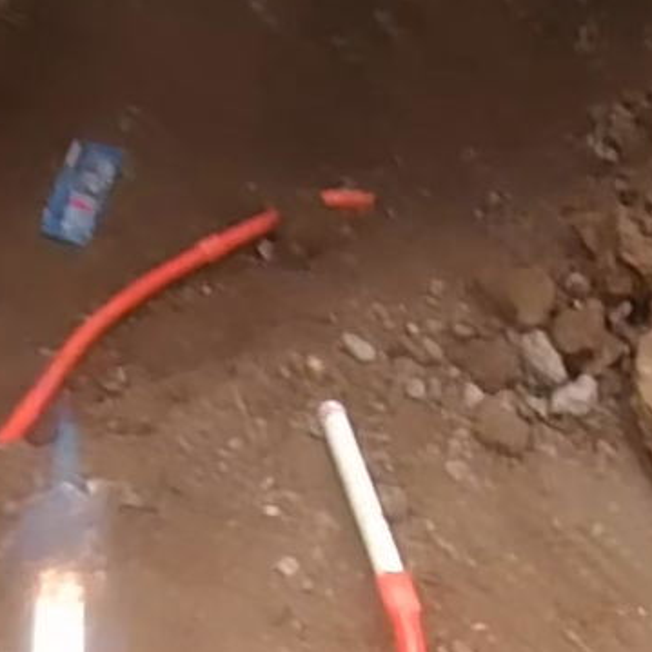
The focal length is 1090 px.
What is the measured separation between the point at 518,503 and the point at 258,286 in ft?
1.26

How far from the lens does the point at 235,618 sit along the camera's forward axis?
791 mm

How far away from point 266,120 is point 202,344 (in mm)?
250

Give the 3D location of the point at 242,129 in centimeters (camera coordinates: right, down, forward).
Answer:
(-8.9, -20.8, 115.1)

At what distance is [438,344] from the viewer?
912mm

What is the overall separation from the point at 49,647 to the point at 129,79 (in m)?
0.98

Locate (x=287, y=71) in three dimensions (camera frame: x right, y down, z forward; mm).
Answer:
(-40, -267, 1134)

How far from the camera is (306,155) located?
1.16 metres

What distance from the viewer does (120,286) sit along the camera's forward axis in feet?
3.76

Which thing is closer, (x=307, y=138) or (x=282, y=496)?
(x=282, y=496)

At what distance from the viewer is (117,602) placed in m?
0.78

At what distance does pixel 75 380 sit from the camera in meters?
1.07

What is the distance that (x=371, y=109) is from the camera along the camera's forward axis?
1141 millimetres

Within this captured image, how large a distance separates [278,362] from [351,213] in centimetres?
28.2

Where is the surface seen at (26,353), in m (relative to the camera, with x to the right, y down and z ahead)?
(-0.303, 0.027, 1.107)

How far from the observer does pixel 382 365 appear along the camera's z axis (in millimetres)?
904

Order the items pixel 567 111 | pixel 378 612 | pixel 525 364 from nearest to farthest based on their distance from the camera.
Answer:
pixel 378 612 → pixel 525 364 → pixel 567 111

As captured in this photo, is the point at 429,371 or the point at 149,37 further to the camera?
the point at 149,37

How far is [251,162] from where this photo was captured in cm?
116.1

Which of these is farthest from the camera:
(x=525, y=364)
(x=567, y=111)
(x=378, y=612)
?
(x=567, y=111)

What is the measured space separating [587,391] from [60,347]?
1.734ft

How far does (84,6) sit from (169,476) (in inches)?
22.06
